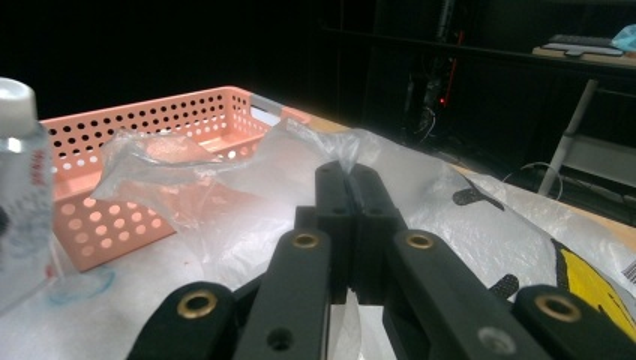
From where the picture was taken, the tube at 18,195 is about 12.3 centimeters away.
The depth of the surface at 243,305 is 6.4 centimeters.
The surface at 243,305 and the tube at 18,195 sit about 11.7 centimeters from each other.
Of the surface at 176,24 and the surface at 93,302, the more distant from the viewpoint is the surface at 176,24.
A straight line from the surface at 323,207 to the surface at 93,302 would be 27.7 centimeters long.
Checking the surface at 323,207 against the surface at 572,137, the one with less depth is the surface at 323,207.
